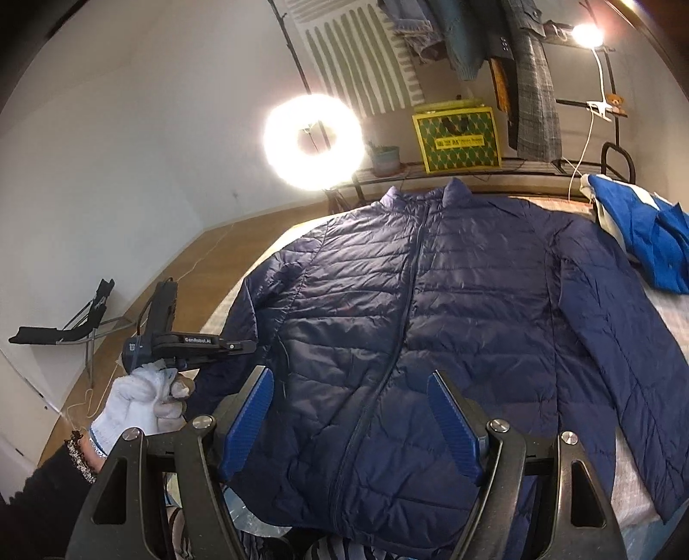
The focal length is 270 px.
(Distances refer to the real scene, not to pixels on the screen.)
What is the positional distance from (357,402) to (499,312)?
0.192 m

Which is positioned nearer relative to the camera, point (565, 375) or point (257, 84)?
point (565, 375)

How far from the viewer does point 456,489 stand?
163 millimetres

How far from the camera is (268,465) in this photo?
249 millimetres

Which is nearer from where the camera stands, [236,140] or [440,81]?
[440,81]

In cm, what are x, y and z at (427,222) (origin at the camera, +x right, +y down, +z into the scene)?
(16.2, -14.1, 48.4)

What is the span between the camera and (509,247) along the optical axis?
0.342 m

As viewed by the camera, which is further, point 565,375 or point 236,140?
point 236,140

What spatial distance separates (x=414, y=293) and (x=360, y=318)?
82 millimetres

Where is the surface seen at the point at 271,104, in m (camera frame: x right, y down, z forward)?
(-0.467, -1.222, 1.334)

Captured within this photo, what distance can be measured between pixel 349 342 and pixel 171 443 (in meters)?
0.276

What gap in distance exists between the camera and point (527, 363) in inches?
8.39

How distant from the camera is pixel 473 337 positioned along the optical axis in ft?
0.864

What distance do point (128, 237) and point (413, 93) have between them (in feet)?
9.119

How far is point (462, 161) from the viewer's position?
3.120 ft

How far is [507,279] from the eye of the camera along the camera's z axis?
30.1 cm

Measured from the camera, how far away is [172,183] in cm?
231.4

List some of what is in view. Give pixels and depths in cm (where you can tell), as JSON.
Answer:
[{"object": "ring light", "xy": [312, 142]}, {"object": "navy quilted jacket", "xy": [430, 301], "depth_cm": 32.5}, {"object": "yellow-green box", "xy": [457, 138], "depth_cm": 88.6}, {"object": "folding chair", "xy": [67, 330]}]
